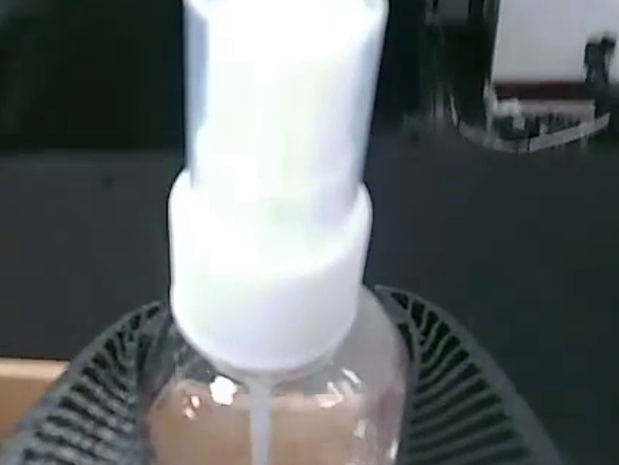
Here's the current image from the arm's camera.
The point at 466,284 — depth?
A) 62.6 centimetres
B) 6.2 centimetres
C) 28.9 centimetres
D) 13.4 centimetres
C
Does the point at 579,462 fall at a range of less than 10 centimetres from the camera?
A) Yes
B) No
B
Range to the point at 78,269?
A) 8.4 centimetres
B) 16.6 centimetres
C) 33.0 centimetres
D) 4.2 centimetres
C
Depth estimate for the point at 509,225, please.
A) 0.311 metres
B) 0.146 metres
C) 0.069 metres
A
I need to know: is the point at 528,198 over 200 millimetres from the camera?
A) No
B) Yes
B
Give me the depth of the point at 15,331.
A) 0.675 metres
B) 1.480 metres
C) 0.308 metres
C
